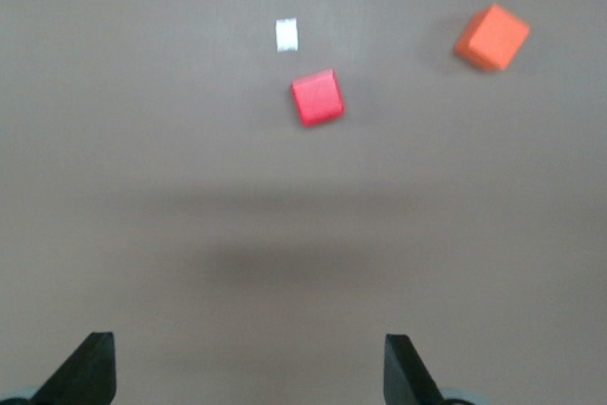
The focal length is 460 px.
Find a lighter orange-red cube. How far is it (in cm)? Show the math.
Pixel: (491, 37)
Edge pixels: (473, 67), (510, 12)
Size in the image = sqrt((510 - 473)**2 + (67 - 12)**2) = 66 px
Physical size ~ 7.0 cm
Depth = focal length * physical size / size in the image = 460 * 7.0 / 66 = 48.8 cm
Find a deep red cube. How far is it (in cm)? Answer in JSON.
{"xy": [317, 98], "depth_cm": 50.4}
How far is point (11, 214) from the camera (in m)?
0.577
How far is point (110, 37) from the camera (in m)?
0.540
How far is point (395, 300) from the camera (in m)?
0.588
